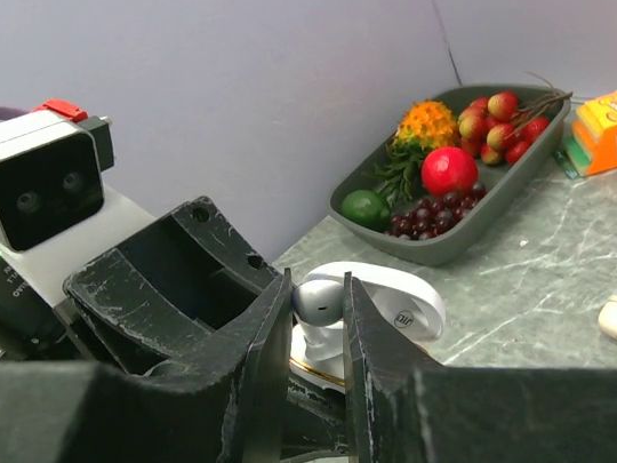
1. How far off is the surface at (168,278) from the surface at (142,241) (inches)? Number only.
0.7
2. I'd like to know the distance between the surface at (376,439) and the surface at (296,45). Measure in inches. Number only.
29.2
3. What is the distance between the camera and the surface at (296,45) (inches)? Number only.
27.8
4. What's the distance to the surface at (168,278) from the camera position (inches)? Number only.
7.6
